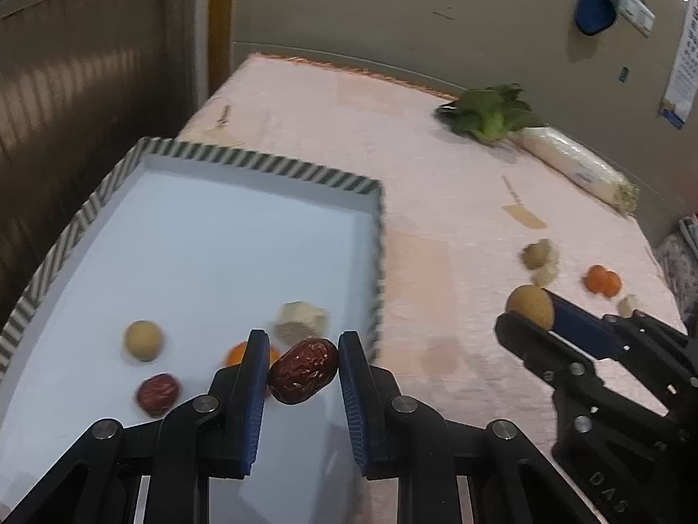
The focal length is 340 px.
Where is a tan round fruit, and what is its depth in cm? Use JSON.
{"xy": [142, 340], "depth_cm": 17.9}
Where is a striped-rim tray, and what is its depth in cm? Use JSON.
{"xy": [252, 164], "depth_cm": 28.3}
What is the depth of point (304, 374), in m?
0.107
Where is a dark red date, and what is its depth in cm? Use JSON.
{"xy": [305, 370], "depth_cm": 10.8}
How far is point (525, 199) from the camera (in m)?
0.379
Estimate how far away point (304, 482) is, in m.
0.158
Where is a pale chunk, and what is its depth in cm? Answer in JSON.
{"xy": [301, 320], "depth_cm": 19.0}
